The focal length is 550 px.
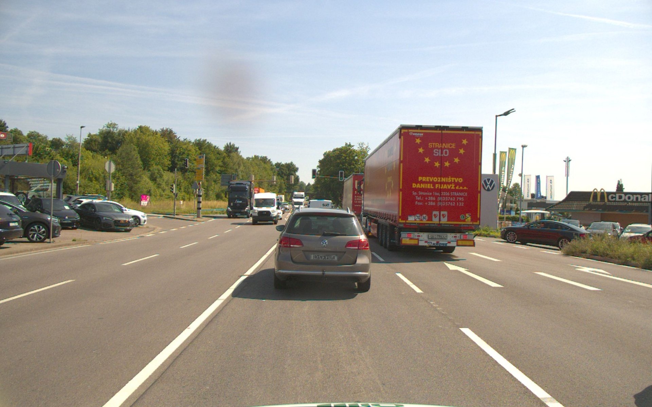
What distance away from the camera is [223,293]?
9.34 m

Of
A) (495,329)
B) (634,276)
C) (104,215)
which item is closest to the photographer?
(495,329)

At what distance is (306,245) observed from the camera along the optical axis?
903 centimetres

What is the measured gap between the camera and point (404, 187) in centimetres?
1695

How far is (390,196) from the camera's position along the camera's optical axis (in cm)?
1924

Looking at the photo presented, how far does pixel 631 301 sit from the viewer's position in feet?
30.8

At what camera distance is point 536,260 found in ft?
55.2

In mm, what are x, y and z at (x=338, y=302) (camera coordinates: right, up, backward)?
(106, -1552, -8716)

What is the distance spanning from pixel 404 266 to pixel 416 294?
484cm

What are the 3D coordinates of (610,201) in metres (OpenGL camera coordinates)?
(25.49, -0.12, -50.07)

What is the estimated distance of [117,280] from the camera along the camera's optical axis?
11171mm

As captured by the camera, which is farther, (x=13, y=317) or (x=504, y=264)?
(x=504, y=264)

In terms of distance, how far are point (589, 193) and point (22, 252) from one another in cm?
4859

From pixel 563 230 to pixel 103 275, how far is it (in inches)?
884

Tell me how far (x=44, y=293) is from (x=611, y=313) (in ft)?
30.3

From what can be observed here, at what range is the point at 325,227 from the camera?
9109mm

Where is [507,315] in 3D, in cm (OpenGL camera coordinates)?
(255, -160, -794)

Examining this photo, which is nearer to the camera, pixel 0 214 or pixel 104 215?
pixel 0 214

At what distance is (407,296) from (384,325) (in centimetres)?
254

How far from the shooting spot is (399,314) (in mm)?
7784

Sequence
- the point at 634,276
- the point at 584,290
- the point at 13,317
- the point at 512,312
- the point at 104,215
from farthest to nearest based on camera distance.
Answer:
the point at 104,215, the point at 634,276, the point at 584,290, the point at 512,312, the point at 13,317

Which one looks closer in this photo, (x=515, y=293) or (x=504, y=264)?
(x=515, y=293)

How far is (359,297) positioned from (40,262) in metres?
9.93
